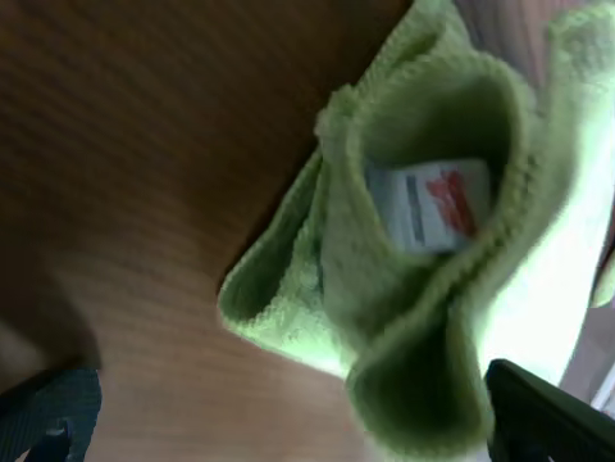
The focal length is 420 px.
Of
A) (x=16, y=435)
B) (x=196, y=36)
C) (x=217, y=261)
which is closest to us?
(x=16, y=435)

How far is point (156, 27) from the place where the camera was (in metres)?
0.081

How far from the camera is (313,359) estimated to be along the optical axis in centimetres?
12.0

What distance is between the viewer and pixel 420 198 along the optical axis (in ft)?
0.307

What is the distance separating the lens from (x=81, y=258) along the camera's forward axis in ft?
0.288

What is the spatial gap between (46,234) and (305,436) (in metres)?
0.146

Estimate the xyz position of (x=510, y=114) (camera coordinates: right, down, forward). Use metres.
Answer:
(0.040, -0.023, 0.085)

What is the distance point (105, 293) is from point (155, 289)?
1.2 cm

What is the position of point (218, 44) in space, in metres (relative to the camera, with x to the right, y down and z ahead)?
(-0.020, -0.041, 0.091)

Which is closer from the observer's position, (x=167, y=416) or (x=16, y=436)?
(x=16, y=436)

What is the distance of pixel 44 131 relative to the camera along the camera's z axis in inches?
2.93

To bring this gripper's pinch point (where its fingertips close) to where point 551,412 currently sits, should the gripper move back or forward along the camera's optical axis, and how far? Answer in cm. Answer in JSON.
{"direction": "back", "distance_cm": 2.3}

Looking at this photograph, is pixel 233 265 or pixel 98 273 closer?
pixel 98 273

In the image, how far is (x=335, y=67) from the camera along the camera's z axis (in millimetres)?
115

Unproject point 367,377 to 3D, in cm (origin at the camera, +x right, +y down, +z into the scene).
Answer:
(1.2, 3.1, 8.7)

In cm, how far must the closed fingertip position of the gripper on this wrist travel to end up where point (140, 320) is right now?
3.9

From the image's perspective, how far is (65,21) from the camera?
70mm

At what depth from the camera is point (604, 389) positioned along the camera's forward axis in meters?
1.037

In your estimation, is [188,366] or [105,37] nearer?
[105,37]

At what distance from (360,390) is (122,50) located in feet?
0.273

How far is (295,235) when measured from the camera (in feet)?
0.393

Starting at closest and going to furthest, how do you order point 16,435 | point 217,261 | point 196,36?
point 16,435 → point 196,36 → point 217,261

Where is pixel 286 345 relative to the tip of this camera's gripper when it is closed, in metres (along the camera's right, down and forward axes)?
(0.000, -0.003, 0.018)

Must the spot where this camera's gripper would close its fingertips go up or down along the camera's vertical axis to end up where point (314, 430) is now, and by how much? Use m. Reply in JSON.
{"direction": "down", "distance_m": 0.056}

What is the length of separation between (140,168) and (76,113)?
0.017 meters

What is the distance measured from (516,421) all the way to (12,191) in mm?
106

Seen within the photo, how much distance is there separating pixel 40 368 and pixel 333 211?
76mm
